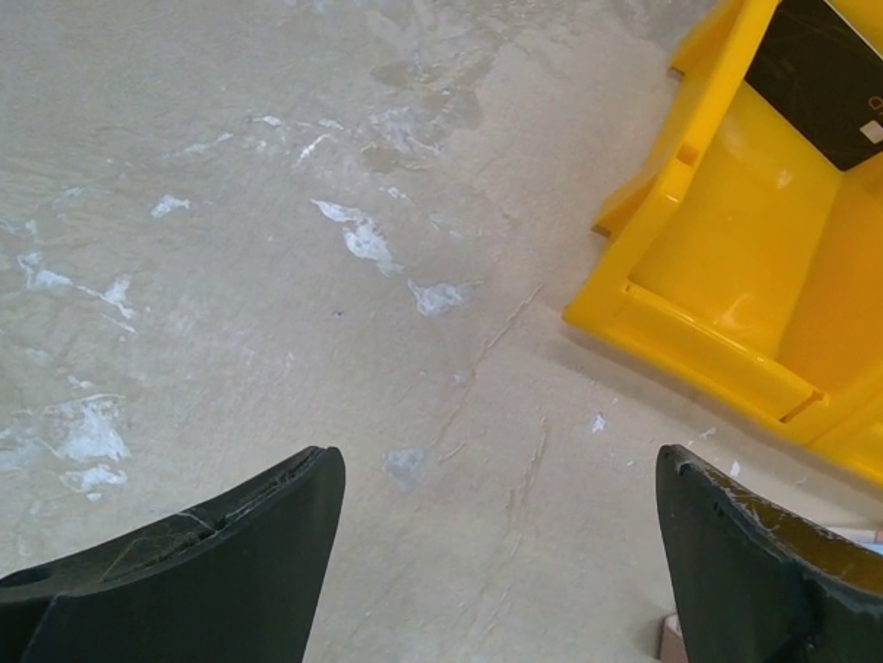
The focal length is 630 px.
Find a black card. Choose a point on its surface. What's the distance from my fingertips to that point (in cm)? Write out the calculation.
Where the fingertips would meet: at (496, 461), depth ≈ 14.8 cm
Black card: at (822, 76), depth ≈ 28.2 cm
Ahead = object depth - fingertip depth = 28.2 - 14.8 = 13.4 cm
Right of the fingertips ≈ 14.1 cm
Down from the fingertips ≈ -15.2 cm
Total distance = sqrt(ahead^2 + right^2 + down^2) = sqrt(13.4^2 + 14.1^2 + (-15.2)^2) = 24.7 cm
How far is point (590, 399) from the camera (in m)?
0.27
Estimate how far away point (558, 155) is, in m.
0.28
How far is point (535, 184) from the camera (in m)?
0.28
